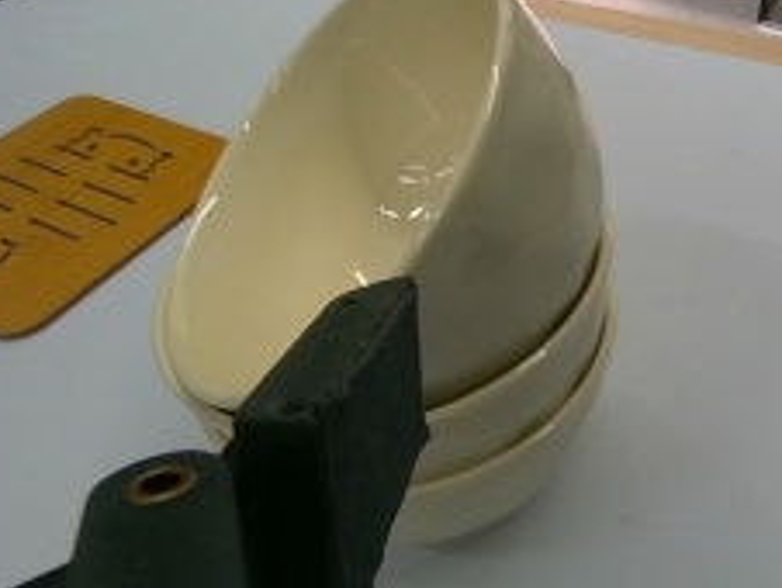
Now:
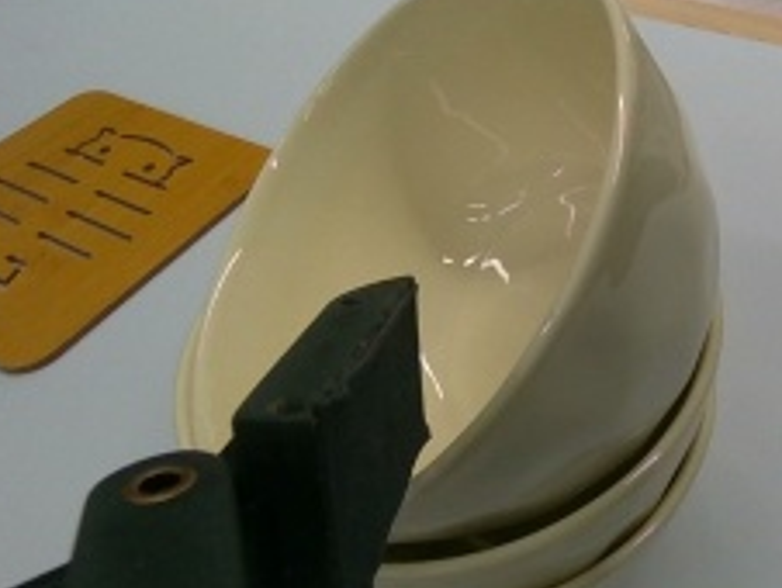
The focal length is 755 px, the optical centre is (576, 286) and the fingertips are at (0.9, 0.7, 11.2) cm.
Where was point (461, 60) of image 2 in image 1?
[404, 44]
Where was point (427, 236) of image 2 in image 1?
[373, 196]
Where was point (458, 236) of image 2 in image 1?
[402, 195]
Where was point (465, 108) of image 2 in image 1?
[405, 85]
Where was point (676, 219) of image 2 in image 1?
[569, 168]
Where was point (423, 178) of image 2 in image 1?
[372, 147]
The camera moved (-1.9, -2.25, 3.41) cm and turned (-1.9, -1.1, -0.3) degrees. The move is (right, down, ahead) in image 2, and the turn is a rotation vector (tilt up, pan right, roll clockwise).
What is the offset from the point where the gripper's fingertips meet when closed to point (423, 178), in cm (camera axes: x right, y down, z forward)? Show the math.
Match in image 1: (372, 147)
Lens distortion: small
With the camera's turn undone = (372, 147) rotated by (1.9, 1.1, 0.3) degrees = (387, 121)
Parallax in y = 121 - 178 = -57 px
Pixels from centre = 121 - 286 = -165 px
Depth = (focal length * move down - pixels from centre * move ahead) / parallax = (755 * (-2.25) - (-165) * 3.41) / (-57) = (-1698.75 - (-562.65)) / (-57) = -1136.1 / (-57) = 19.9 cm
Right of the camera = (x - centre x) * depth / focal length = (423 - 576) * 19.9 / 755 = -4.0 cm
Down from the camera = (y - centre y) * depth / focal length = (178 - 286) * 19.9 / 755 = -2.8 cm
From the fingertips = (right, down, depth) - fingertips = (-4.0, -2.8, 19.9) - (0.9, 0.7, 11.2) = (-4.9, -3.5, 8.7) cm
Between the fingers? no
